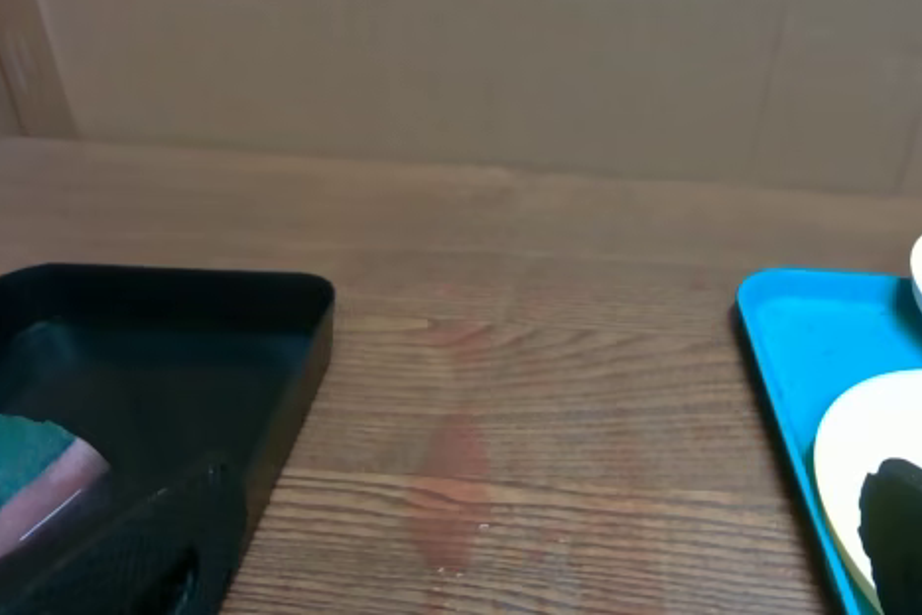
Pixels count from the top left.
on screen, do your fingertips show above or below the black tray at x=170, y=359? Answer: below
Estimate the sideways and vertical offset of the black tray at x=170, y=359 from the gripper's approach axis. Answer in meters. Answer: 0.213 meters left, 0.131 meters down
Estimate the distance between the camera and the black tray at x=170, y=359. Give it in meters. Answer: 0.353 meters
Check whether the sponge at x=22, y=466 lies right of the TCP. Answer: no
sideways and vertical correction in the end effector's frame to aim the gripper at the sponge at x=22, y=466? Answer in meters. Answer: 0.214 meters left, 0.114 meters down
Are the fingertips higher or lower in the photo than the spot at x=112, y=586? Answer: higher
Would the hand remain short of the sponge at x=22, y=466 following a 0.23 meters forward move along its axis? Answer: no
